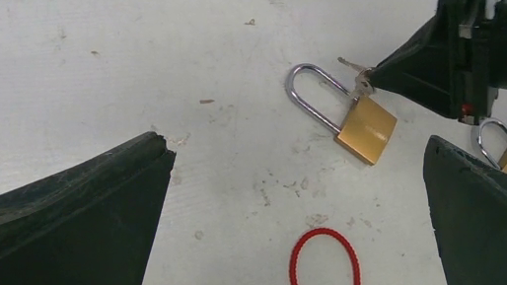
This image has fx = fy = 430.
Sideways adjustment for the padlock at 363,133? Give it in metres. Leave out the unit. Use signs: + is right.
0.056

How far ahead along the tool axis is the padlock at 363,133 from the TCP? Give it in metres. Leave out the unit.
0.147

